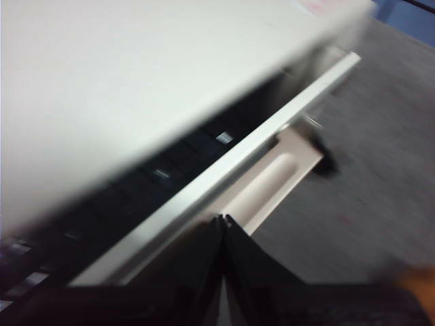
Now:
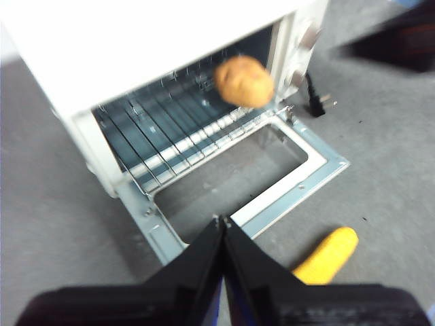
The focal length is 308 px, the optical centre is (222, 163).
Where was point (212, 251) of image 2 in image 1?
on the gripper
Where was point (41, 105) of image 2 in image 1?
out of view
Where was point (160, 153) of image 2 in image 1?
hidden
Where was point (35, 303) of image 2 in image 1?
on the gripper
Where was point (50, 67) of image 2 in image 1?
out of view
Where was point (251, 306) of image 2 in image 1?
on the gripper
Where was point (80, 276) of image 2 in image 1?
out of view
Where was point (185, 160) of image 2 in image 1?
hidden
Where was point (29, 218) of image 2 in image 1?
out of view
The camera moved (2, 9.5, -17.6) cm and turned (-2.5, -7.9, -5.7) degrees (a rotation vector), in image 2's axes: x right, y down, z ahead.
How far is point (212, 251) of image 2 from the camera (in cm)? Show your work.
Match in image 1: it moves with the camera, so can't triangulate
Depth ≈ 9.7 cm
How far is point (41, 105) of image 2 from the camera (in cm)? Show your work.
Match in image 1: out of view, so can't triangulate
Depth ≈ 55.2 cm
